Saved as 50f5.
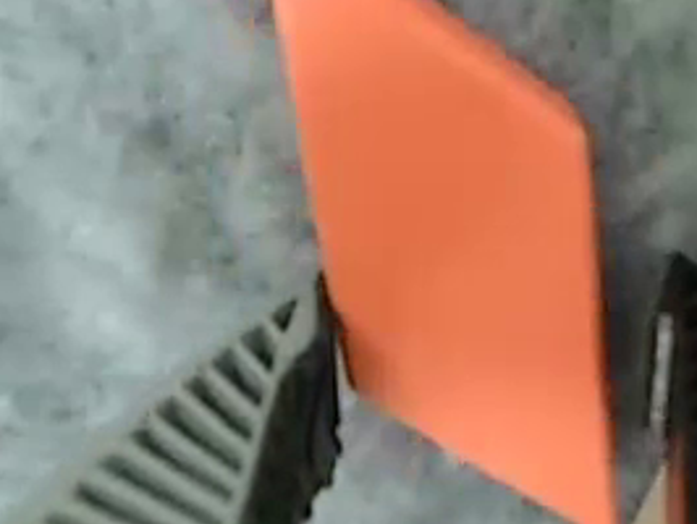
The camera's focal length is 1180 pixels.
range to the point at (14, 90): 11.0 centimeters.
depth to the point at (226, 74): 10.9 centimeters.
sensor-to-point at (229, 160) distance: 11.3 centimeters.
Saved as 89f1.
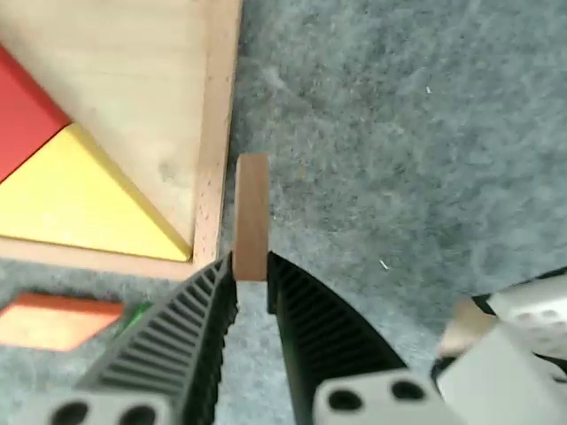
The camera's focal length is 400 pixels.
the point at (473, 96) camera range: 15.0 centimeters.
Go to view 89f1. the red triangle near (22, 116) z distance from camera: 15.1 centimeters.
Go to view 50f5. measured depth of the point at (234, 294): 12.0 centimeters.
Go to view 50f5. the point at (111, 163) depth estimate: 11.4 centimeters.
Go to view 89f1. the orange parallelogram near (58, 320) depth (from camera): 18.7 centimeters.
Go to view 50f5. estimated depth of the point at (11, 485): 13.3 centimeters.
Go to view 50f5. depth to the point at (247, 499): 9.6 centimeters.
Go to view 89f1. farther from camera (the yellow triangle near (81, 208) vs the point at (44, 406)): The yellow triangle near (81, 208).
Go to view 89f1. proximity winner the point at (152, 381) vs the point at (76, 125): The point at (152, 381).
